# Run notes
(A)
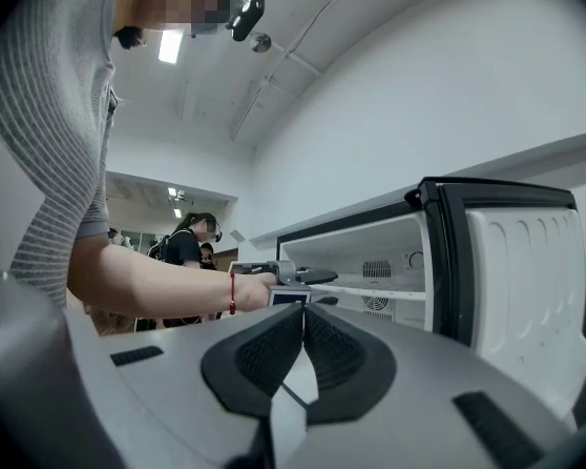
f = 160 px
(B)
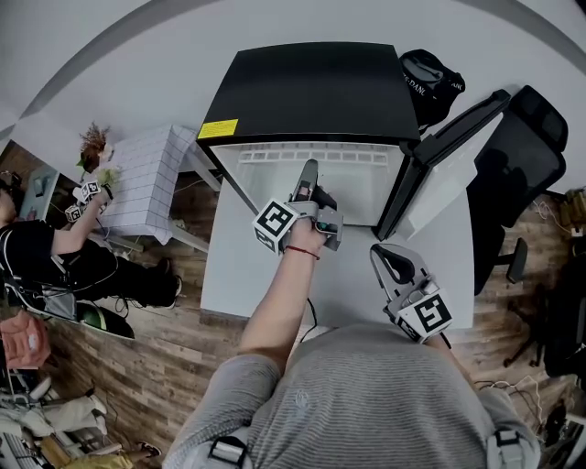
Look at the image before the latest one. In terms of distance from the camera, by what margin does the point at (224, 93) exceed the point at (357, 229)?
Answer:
142.0 cm
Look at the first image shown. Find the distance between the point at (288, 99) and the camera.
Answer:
168.6 cm
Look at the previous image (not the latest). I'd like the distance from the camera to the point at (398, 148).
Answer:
66.5 cm
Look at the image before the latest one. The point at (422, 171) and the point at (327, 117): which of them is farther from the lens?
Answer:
The point at (327, 117)
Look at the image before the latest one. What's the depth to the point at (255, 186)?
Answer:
231.8 cm
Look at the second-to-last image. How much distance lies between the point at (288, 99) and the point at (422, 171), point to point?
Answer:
196.7 cm
